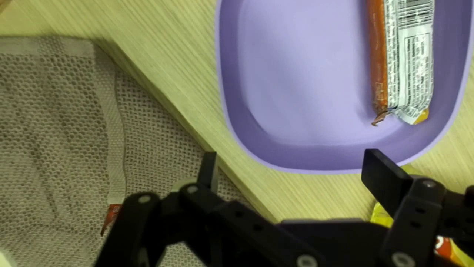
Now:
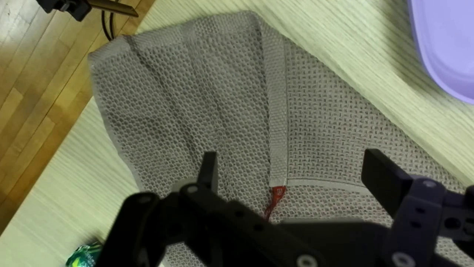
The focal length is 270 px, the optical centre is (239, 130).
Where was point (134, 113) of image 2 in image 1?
out of view
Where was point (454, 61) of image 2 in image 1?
[267, 123]
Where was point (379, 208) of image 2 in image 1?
hidden
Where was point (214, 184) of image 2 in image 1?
on the gripper
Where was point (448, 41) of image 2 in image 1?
[263, 105]
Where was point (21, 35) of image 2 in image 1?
out of view
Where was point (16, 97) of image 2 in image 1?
out of view
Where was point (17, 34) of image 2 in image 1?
out of view
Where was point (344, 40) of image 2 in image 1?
[180, 85]
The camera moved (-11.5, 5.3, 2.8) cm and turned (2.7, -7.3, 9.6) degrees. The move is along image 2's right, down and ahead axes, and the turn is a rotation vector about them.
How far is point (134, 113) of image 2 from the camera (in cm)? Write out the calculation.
In image 1: out of view, so can't triangulate
Depth ≈ 27.4 cm
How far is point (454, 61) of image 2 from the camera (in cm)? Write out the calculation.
In image 1: (267, 123)
Lens distortion: small
Without the rotation = (267, 123) rotated by (-2.7, 7.3, -9.6) degrees = (302, 128)
Parallax in x = 302 - 454 = -152 px
Pixels from centre = 302 - 239 = 63 px
Depth = (focal length × move right - pixels from centre × move ahead) / parallax = (270 × (-11.5) - 63 × 2.8) / (-152) = (-3105 - 176.4) / (-152) = -3281.4 / (-152) = 21.6 cm
